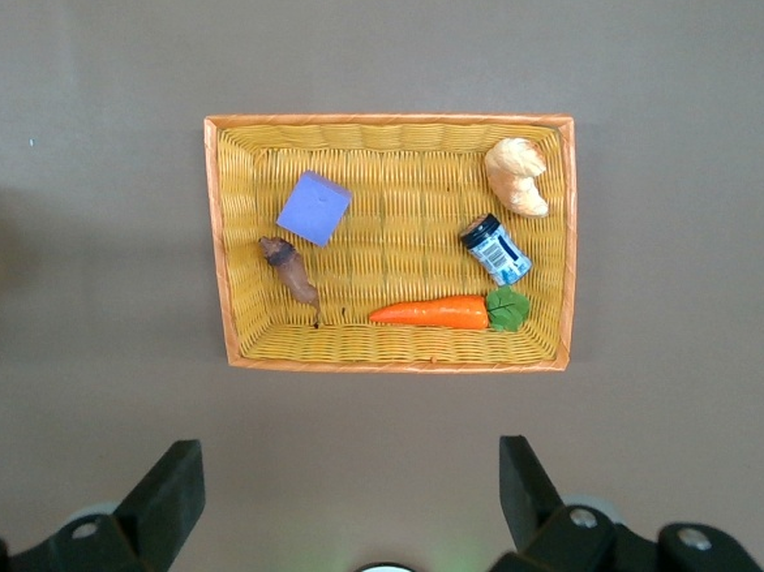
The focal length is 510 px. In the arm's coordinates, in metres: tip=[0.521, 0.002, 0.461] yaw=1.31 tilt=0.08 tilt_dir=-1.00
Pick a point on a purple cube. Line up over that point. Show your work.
Purple cube: at (318, 203)
Going straight down, the gripper lands at: (392, 245)
Gap right in the picture: about -0.079 m
Gap up in the picture: about 0.055 m
Picture right, in the arm's axes = (cos(yaw), sin(yaw)) = (cos(1.31), sin(1.31)) = (0.258, 0.966)
Picture up, in the arm's axes = (-sin(yaw), cos(yaw)) = (-0.966, 0.258)
Move = gap right * picture right + gap up * picture up = -0.079 * (0.258, 0.966) + 0.055 * (-0.966, 0.258) = (-0.074, -0.062) m
Goal = tip + move = (0.521, 0.002) + (-0.074, -0.062) = (0.447, -0.060) m
Length of the move = sqrt((-0.074)^2 + (-0.062)^2) = 0.097 m
Lined up before the move (within 0.02 m)? 0.097 >= 0.02, so no
